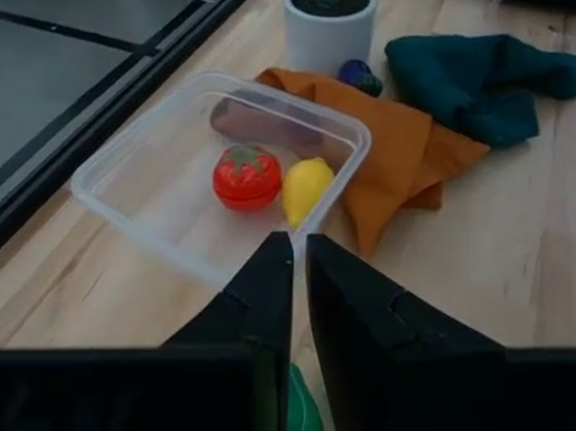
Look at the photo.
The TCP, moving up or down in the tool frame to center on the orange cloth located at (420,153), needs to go 1.9 in down.
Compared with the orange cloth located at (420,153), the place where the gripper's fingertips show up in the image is lower.
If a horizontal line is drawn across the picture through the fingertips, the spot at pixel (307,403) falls below it.
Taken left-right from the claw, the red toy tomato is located 0.7 in left.
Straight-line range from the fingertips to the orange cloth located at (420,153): 10.7 in.
